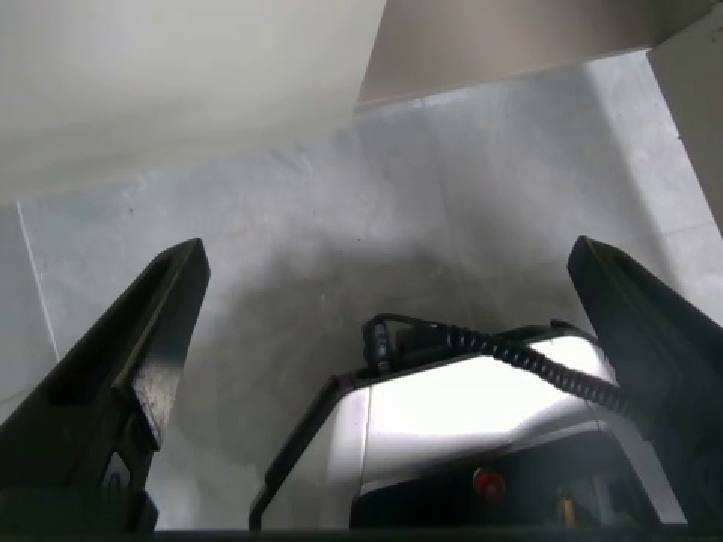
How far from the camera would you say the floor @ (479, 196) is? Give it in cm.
Somewhere near 68.2 cm.

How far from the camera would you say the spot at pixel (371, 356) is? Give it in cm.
Somewhere near 47.3 cm.

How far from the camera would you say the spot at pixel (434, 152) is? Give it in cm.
Somewhere near 67.3 cm.

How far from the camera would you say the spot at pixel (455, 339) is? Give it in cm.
Somewhere near 46.9 cm.

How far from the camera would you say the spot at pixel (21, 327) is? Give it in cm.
Somewhere near 56.8 cm.

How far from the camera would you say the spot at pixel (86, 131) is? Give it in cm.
Somewhere near 34.4 cm.

